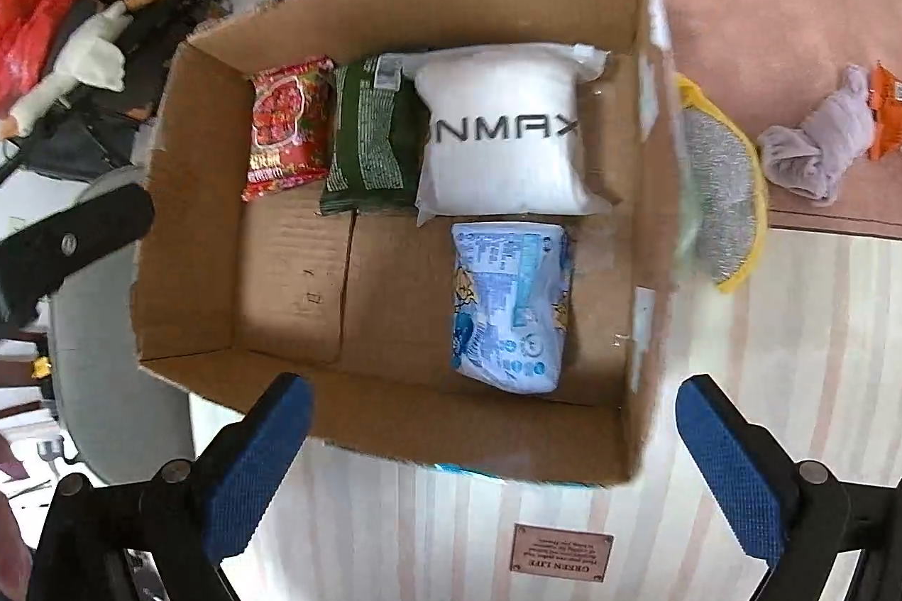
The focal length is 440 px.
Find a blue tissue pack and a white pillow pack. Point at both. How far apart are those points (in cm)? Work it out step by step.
Blue tissue pack: pixel (511, 310), depth ≈ 22.9 cm
White pillow pack: pixel (504, 125), depth ≈ 22.6 cm
Gap across the image ≈ 9.8 cm
Depth gap = 22.9 − 22.6 = 0.3 cm
Straight-line distance = √(gap across the image² + depth gap²) = √(9.8² + 0.3²) = 9.8 cm
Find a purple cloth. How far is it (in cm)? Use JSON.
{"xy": [816, 147], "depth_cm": 20.8}
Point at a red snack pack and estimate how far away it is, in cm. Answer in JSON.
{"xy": [287, 129], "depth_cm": 28.9}
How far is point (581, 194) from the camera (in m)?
0.232
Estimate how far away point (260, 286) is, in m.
0.325
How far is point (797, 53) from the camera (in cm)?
24.4
